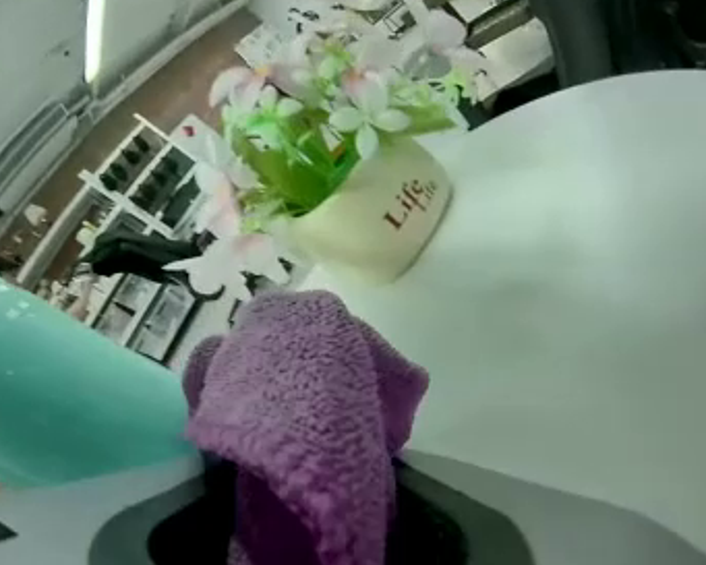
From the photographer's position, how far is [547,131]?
0.191 metres

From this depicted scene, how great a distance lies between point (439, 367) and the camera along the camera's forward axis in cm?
16.0

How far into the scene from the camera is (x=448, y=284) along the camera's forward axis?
18.8cm

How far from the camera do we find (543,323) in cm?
13.3

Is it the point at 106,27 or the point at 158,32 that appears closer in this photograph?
the point at 106,27

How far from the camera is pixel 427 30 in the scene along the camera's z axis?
5.47 inches

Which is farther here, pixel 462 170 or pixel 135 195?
pixel 135 195

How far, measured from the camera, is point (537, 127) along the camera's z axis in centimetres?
20.0

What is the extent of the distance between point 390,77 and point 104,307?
3.827 meters

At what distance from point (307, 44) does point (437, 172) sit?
0.399ft

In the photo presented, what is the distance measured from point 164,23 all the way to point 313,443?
5156 mm

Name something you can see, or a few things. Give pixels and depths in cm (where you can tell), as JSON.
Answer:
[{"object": "container", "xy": [13, 373]}, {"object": "cloth", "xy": [303, 435], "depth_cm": 6.7}, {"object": "cream flower pot", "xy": [365, 216], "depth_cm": 19.8}]

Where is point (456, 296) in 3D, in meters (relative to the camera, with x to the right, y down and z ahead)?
(0.060, 0.008, 0.178)

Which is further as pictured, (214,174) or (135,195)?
(135,195)

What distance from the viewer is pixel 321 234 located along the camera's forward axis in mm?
201

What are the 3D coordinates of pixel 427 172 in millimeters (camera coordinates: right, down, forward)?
(52, -76, 212)

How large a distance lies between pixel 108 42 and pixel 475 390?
4498 millimetres

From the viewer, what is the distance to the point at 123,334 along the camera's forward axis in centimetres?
288.4
